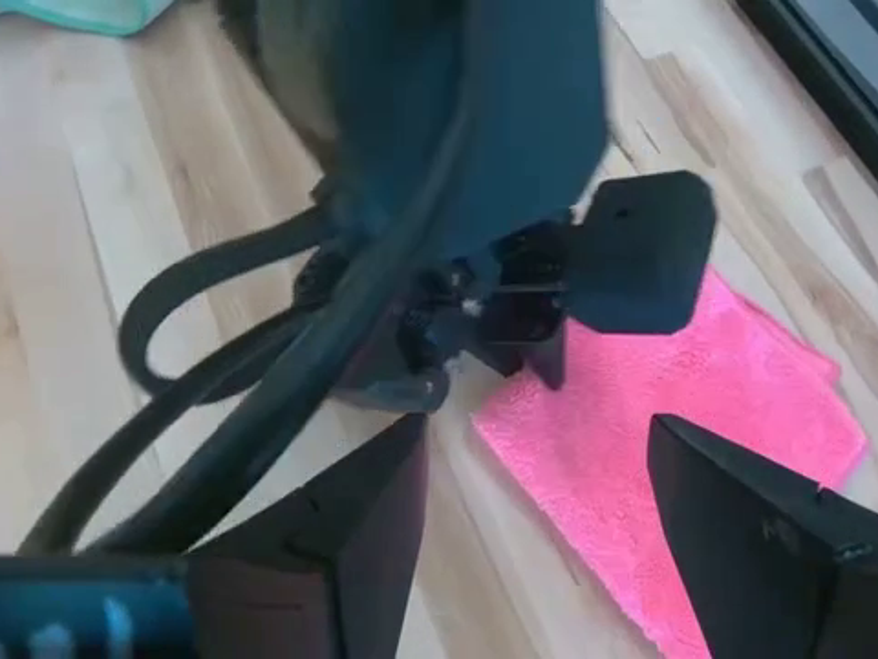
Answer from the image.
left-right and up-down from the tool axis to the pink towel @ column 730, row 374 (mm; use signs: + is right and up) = [+120, -76]
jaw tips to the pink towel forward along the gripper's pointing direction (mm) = 194
